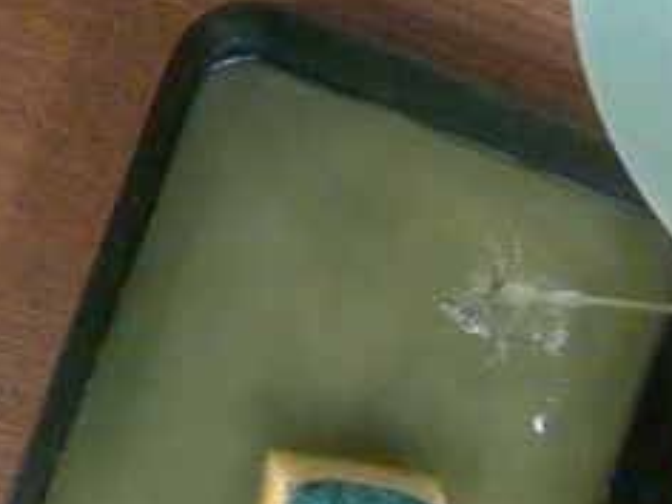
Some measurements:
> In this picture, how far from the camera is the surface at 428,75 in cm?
28.1 centimetres
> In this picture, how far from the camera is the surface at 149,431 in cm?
29.3 centimetres
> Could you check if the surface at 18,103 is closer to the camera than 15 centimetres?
no
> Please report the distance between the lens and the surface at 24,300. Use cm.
29.3 centimetres
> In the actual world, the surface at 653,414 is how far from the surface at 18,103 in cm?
23.0 centimetres
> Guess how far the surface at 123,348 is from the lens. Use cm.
29.2 centimetres
